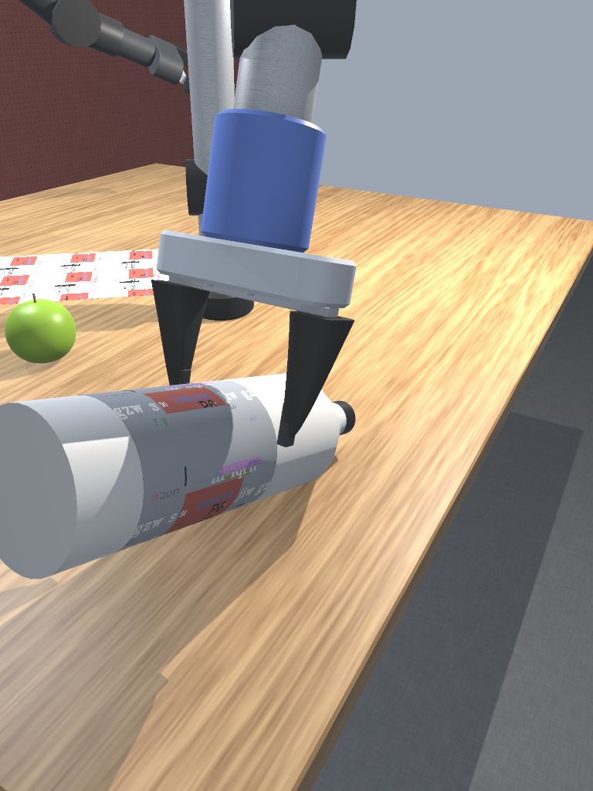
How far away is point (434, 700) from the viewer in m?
1.294

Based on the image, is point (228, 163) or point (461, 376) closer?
point (228, 163)

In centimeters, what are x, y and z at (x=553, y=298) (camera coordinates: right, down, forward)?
(35.9, -13.5, 90.9)

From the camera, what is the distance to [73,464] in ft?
0.978

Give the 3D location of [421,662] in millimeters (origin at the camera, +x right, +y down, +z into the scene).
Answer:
(263, 562, 1370)

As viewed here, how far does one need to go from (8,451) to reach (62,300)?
601 millimetres

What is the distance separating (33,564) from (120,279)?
69.4 centimetres

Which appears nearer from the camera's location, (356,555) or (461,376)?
(356,555)

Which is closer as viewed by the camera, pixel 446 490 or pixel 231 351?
pixel 446 490

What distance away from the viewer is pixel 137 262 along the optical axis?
1.021 metres

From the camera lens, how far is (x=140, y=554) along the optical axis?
0.464 meters

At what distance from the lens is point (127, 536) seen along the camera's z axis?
0.334 m

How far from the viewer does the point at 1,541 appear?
0.334m

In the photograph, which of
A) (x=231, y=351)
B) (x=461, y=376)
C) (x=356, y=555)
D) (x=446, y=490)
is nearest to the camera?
(x=356, y=555)

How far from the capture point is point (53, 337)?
685 mm

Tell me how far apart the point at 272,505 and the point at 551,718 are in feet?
3.470

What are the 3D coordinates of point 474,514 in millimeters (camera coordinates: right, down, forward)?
(488, 327, 1785)

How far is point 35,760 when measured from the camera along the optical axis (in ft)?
1.096

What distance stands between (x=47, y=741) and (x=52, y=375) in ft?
1.400

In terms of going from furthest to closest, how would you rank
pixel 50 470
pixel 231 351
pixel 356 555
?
pixel 231 351 → pixel 356 555 → pixel 50 470

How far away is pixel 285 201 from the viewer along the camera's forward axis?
0.384m

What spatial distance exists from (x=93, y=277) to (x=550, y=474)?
150.8 cm

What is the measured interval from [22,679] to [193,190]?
1.804 feet
